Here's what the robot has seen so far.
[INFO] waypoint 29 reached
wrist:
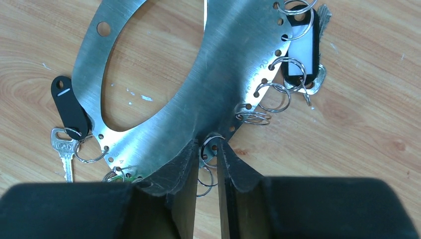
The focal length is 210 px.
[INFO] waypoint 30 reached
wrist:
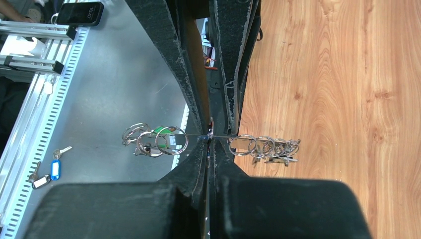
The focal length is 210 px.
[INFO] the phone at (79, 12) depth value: 621 mm
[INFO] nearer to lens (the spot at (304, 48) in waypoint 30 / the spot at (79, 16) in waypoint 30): the spot at (304, 48) in waypoint 30
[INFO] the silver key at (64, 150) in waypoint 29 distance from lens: 169 mm
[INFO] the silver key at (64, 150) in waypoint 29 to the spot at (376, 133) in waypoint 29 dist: 230 mm
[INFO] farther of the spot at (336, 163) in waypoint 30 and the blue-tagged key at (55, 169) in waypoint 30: the blue-tagged key at (55, 169) in waypoint 30
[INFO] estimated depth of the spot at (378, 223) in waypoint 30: 382 mm
